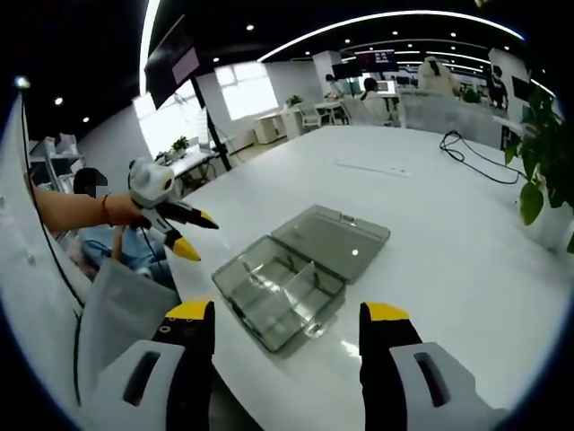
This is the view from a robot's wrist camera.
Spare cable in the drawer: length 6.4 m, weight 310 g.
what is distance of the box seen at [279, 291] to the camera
0.207 m.
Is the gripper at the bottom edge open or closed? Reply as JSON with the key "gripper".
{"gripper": "open"}
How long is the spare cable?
The spare cable is 6.4 m long.
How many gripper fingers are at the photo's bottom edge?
Two fingers
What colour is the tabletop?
The tabletop is white.
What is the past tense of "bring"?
The past tense of "bring" is "brought".
